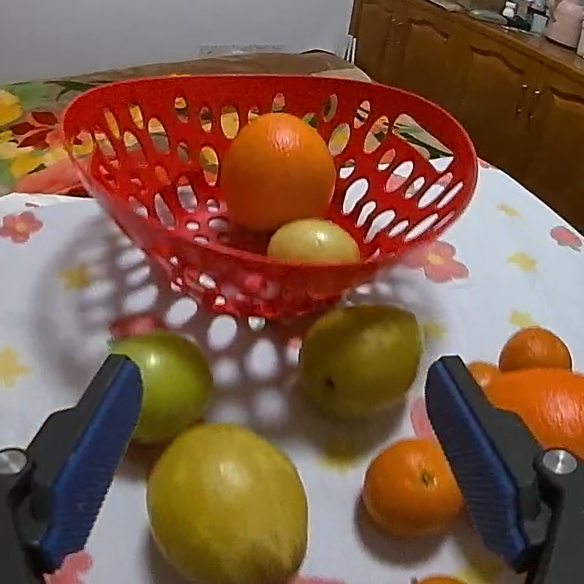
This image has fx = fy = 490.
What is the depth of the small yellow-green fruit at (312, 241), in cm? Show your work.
Physical span ~ 5.0 cm
Edge pixels: (269, 241), (356, 241)
Span in pixels = 356 - 269 = 87 px
Depth = focal length * physical span / span in pixels = 490 * 5.0 / 87 = 28.2 cm
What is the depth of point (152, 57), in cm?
199.9
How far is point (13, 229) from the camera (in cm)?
31.6
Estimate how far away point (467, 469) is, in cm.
8.5
